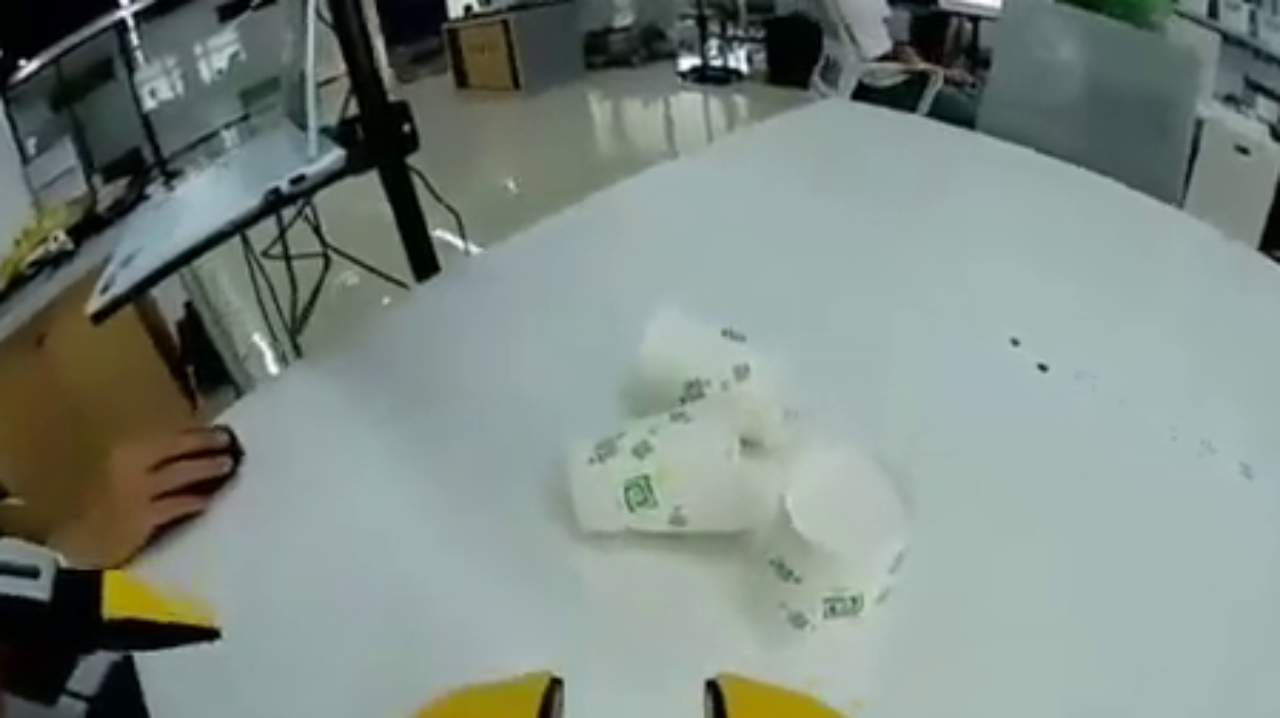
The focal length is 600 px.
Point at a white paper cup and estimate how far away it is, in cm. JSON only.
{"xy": [691, 363], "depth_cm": 33.5}
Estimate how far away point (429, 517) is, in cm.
33.8
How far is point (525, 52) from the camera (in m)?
4.144
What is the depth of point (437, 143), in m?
3.571
